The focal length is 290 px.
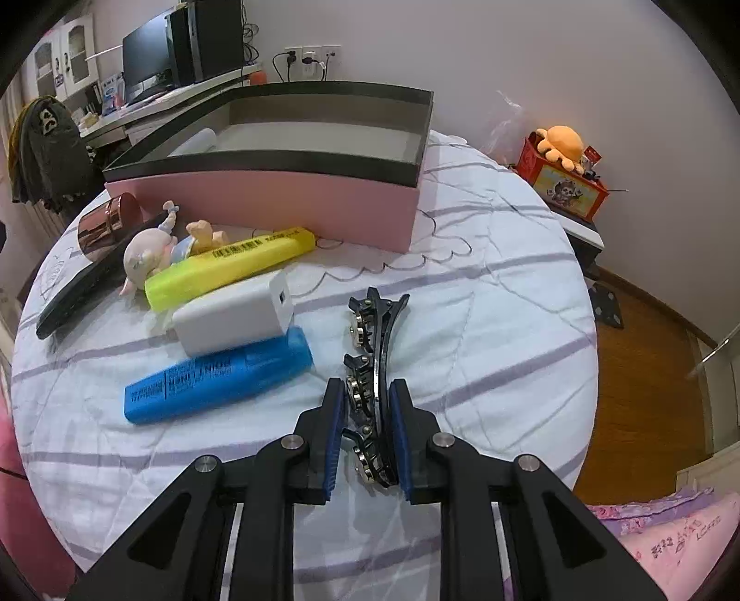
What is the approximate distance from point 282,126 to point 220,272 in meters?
0.263

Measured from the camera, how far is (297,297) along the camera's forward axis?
5.84 inches

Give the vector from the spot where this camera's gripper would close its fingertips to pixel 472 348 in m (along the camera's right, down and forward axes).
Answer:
(0.052, -0.021, 0.005)

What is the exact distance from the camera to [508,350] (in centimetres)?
13.4

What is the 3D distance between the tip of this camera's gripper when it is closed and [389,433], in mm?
28

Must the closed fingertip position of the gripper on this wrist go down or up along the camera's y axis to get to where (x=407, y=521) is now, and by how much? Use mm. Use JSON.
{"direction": "down", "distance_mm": 43}

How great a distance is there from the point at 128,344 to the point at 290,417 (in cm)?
11.3

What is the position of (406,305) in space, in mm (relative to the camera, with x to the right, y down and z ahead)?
(22, -6, 148)

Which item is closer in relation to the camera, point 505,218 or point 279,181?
point 279,181

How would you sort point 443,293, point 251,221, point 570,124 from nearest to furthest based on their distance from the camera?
point 443,293 → point 251,221 → point 570,124

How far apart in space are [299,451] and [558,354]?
0.143m

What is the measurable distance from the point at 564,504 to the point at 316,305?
0.445 feet

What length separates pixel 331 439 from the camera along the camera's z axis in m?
0.079

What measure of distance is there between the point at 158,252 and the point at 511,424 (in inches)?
8.30

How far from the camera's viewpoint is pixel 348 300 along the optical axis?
0.149 metres

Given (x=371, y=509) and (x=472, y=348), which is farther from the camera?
(x=472, y=348)

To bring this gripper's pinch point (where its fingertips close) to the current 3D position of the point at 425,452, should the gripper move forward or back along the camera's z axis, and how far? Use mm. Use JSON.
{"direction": "back", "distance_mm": 55}

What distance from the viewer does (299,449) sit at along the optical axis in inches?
2.89

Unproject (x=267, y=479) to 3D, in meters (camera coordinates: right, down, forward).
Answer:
(-0.025, 0.041, 0.061)

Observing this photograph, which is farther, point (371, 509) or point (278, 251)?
point (278, 251)

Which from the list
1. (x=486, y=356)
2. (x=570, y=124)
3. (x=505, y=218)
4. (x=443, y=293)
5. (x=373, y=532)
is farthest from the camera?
(x=570, y=124)

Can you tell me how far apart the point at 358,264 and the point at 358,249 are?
0.013 metres

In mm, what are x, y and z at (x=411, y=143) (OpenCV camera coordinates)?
(50, -186, 263)

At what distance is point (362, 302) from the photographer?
0.463ft

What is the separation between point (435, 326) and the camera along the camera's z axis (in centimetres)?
14.1

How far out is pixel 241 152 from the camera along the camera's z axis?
5.28 inches

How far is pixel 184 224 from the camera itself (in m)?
0.184
